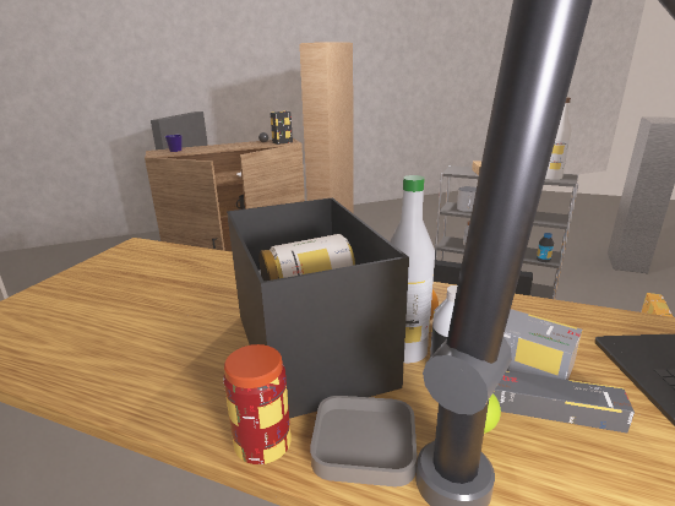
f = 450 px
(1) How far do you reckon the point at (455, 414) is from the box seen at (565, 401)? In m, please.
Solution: 0.238 meters.
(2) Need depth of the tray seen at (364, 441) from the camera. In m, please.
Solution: 0.590 meters.
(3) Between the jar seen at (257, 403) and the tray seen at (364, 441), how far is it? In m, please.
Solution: 0.165 meters.
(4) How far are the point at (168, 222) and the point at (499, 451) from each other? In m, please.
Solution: 2.124 meters.
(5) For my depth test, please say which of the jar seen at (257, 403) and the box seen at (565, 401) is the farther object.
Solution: The box.
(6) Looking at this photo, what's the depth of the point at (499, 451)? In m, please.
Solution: 0.578 meters.
